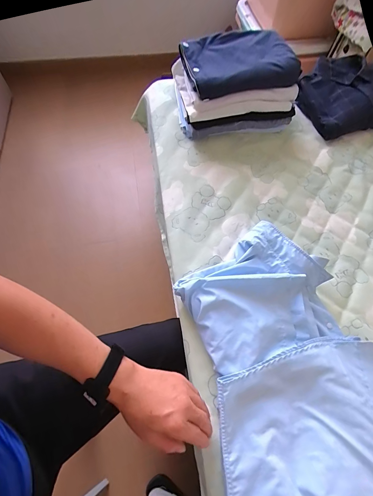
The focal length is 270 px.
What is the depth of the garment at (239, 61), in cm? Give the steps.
Opposite edges: (185, 71), (295, 53)
True span ~ 29.9 cm
Span in the image = sqrt((295 - 185)**2 + (71 - 53)**2) = 111 px
Depth = focal length * true span / span in the image = 270 * 29.9 / 111 = 72.7 cm
